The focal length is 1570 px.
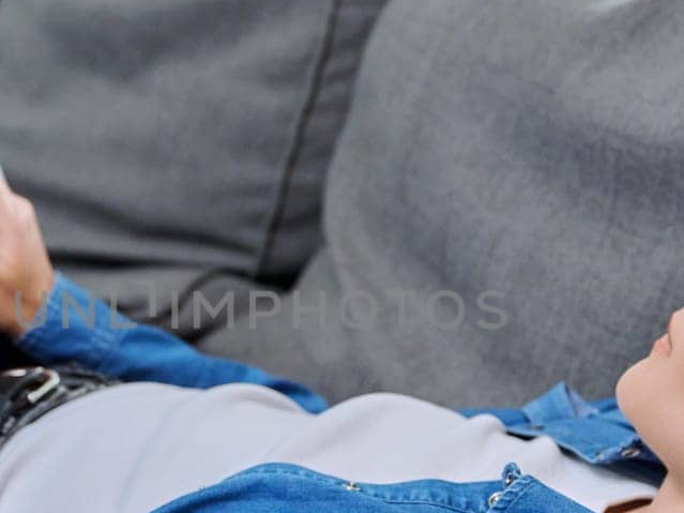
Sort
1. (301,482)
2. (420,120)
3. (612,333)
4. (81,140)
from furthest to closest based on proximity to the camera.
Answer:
(81,140) → (420,120) → (612,333) → (301,482)

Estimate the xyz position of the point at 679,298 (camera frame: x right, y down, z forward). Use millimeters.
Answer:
(216, 27, 1020)

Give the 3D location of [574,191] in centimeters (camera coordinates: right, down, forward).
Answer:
(16, -5, 111)

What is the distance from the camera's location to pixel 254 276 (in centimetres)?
142

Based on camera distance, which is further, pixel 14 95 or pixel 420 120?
pixel 14 95

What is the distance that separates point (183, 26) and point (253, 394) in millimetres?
450

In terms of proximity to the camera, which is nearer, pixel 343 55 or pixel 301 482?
pixel 301 482

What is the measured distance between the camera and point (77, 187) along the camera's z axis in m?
1.46

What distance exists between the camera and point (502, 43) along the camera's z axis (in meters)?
1.19

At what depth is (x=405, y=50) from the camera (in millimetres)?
1280

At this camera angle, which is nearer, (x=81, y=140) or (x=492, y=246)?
(x=492, y=246)

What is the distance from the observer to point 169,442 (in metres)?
1.03

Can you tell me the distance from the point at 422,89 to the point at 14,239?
339 mm

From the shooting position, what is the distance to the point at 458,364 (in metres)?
1.15

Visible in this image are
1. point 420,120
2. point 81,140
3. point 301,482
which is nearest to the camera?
point 301,482

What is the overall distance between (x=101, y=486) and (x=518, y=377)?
303 millimetres

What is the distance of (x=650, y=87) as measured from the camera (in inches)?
42.2

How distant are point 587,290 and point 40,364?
435 mm

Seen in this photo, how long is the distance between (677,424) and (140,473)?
349mm

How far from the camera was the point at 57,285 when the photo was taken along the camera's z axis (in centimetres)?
121

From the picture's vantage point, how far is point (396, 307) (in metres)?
1.21

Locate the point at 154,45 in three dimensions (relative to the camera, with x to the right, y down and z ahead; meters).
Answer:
(-0.17, -0.20, 1.45)

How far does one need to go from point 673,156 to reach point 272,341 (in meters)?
0.41
